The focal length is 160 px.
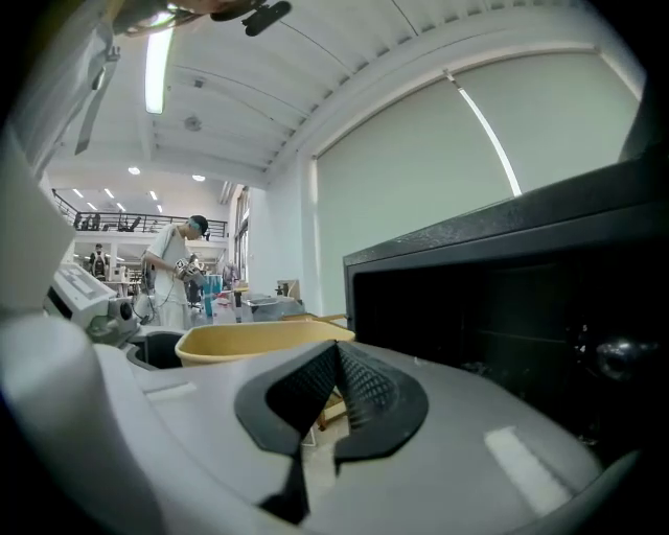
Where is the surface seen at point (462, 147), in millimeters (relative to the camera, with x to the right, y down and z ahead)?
(849, -785, 746)

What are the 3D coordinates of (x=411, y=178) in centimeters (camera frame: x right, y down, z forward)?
(56.3, -64.8, 103.7)

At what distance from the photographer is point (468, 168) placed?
2.445ft

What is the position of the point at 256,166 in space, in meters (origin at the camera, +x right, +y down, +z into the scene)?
(-1.400, -1.718, 2.346)

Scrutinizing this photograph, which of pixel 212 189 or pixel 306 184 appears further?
pixel 212 189

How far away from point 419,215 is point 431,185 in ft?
0.763

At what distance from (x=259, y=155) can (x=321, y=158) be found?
1116 mm

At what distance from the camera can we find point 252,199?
3.295 m

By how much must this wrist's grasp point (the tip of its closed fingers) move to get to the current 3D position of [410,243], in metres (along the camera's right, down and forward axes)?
(0.078, -0.073, 0.037)

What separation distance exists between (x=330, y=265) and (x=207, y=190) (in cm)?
767.4

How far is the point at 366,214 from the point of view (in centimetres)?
133.9

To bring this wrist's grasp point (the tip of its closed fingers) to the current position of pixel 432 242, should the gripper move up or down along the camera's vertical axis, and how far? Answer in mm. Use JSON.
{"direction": "up", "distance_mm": 71}

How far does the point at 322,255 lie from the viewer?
1762 mm

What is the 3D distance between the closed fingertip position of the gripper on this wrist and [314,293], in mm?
1640

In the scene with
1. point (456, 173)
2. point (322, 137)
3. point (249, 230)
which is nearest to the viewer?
point (456, 173)

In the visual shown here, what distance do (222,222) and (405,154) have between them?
7.717m

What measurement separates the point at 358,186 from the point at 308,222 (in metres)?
0.674

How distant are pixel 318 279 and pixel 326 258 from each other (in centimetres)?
25.6

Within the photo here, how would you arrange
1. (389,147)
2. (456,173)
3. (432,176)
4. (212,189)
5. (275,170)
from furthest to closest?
(212,189) > (275,170) > (389,147) > (432,176) > (456,173)

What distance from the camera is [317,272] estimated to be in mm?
1760

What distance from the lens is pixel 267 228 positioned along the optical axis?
8.110ft

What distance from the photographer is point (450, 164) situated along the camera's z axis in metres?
0.828

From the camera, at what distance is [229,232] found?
6.049m

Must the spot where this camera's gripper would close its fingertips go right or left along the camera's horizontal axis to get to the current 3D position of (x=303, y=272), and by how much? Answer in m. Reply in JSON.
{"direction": "left", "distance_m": 0.339}

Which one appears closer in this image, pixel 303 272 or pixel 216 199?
pixel 303 272

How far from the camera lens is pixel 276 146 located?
1.955 meters

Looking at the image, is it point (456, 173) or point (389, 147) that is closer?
point (456, 173)
